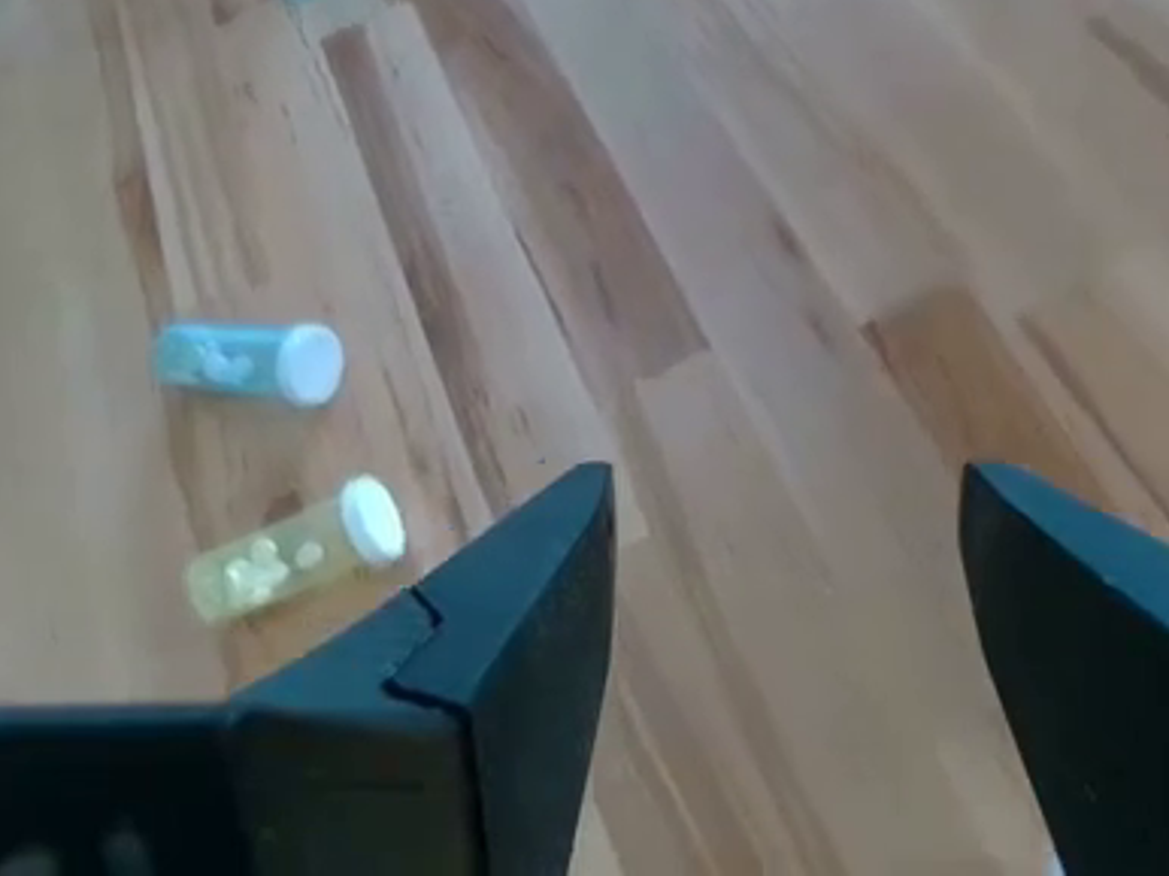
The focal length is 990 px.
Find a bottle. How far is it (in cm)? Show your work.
Location: (337, 538)
Edge pixels: (196, 610), (397, 510)
Size in pixels = √((397 - 196)² + (610 - 510)²) = 225 px
Real size ≈ 6.9 cm
Depth = focal length · real size / size in pixels = 990 · 6.9 / 225 = 30.4 cm
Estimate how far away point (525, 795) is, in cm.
7.1
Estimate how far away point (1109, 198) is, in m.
0.328
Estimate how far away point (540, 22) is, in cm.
41.7
